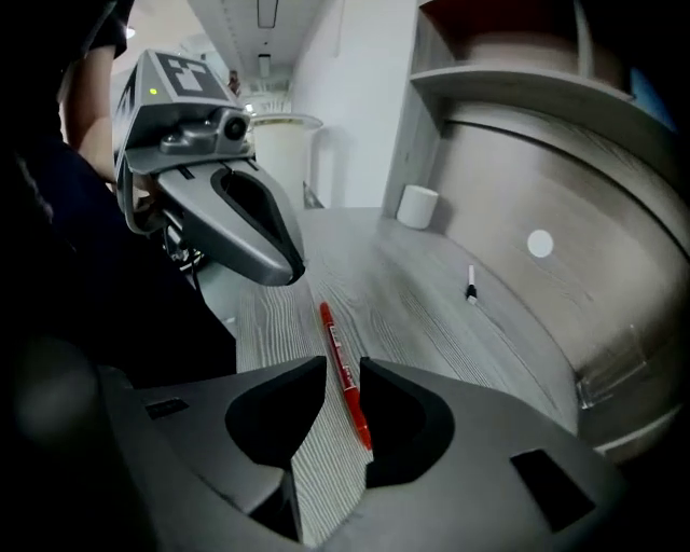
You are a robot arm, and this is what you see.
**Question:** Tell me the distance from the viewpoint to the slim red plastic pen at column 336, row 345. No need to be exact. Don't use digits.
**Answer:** fifteen centimetres

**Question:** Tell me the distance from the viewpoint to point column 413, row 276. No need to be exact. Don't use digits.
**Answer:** twenty-four centimetres

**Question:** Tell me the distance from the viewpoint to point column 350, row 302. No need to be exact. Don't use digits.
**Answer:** nineteen centimetres

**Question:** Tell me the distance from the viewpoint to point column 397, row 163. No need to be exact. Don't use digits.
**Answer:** thirty-two centimetres

